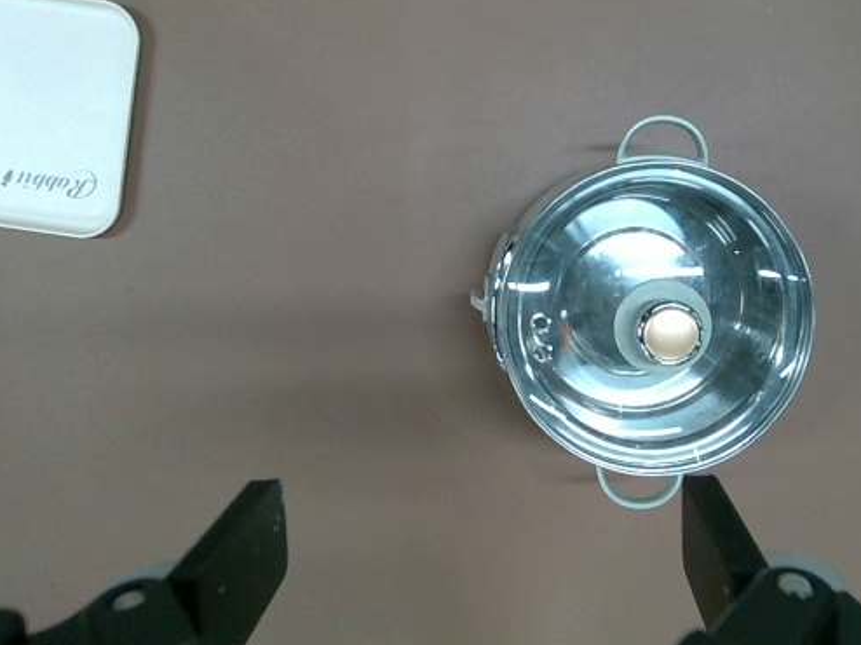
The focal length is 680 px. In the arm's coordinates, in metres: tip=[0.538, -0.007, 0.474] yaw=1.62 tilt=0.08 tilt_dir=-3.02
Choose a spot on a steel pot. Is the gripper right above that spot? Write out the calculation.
Steel pot: pixel (642, 300)
Where the gripper would land: (514, 302)
Gap right in the image ≈ 0.091 m
Gap up in the image ≈ 0.007 m
Image right, in the arm's axes = (cos(yaw), sin(yaw)) = (cos(1.62), sin(1.62)) = (-0.049, 0.999)
Image up, in the arm's axes = (-sin(yaw), cos(yaw)) = (-0.999, -0.049)
Move = gap right × image right + gap up × image up = 0.091 × (-0.049, 0.999) + 0.007 × (-0.999, -0.049) = (-0.011, 0.091) m
Target = tip + move = (0.538, -0.007) + (-0.011, 0.091) = (0.527, 0.084) m
Distance to move = √((-0.011)² + 0.091²) = 0.092 m
Lined up (within 0.02 m)? 0.092 ≥ 0.02, so no
